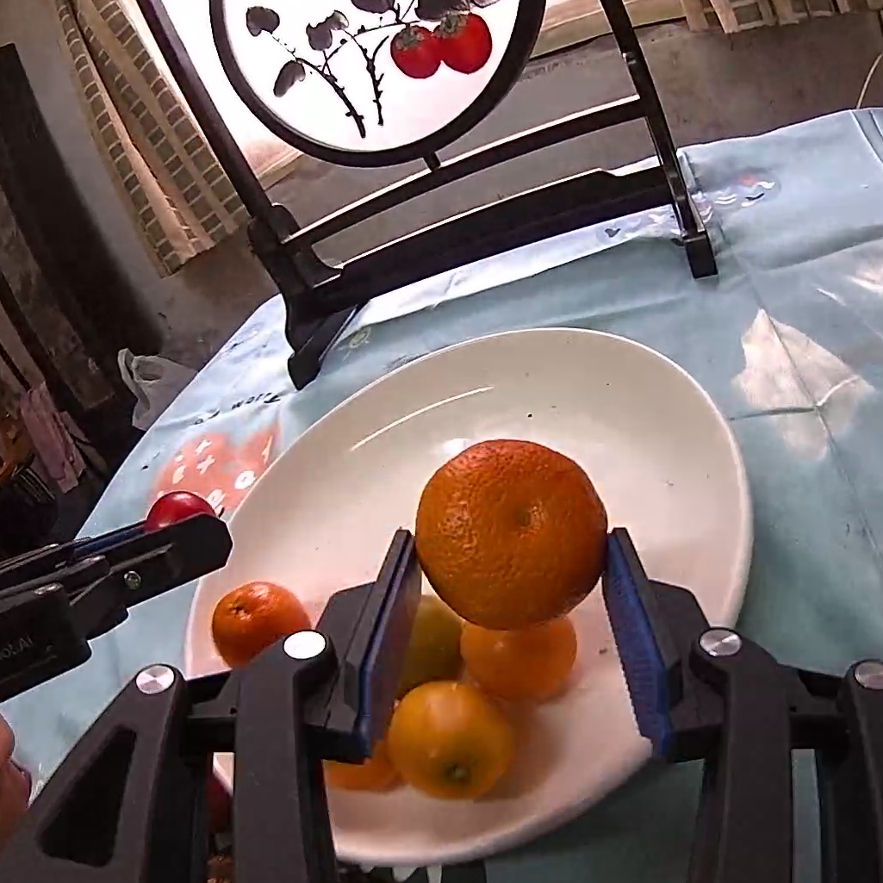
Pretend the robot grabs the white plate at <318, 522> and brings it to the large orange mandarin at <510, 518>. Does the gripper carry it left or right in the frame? Right
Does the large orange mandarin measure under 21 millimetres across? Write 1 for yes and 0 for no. 0
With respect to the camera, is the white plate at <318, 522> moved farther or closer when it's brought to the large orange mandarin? Closer
